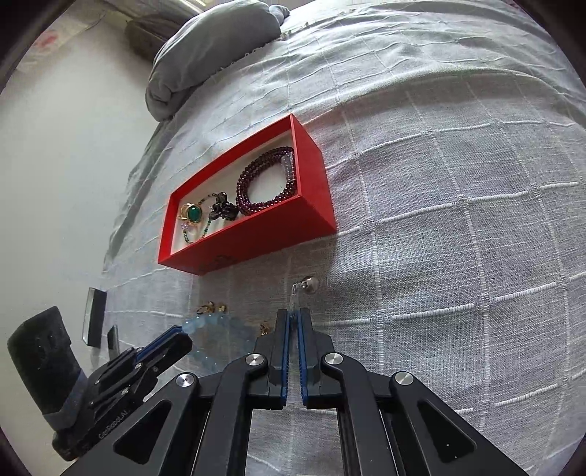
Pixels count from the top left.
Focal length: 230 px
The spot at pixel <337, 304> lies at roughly 15.7 centimetres from the camera.
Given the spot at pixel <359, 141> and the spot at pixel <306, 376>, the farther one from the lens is the spot at pixel <359, 141>.
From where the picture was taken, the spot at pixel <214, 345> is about 21.3 centimetres away.
